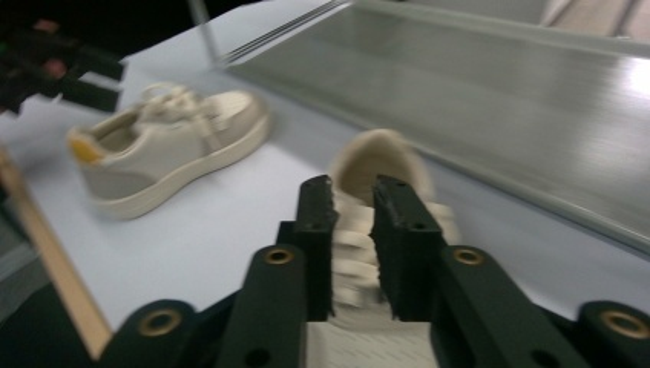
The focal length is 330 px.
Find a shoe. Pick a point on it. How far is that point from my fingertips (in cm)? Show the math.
Where the fingertips would meet: at (350, 203), depth ≈ 11.2 cm
Shoe: at (183, 134), depth ≈ 26.3 cm
Ahead = object depth − fingertip depth = 26.3 − 11.2 = 15.1 cm
Right of the fingertips ≈ -12.1 cm
Down from the fingertips ≈ -4.6 cm
Distance = √(ahead² + right² + down²) = √(15.1² + (-12.1)² + (-4.6)²) = 19.9 cm
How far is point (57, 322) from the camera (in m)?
0.28
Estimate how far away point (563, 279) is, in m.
0.19
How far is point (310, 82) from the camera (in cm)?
37.5
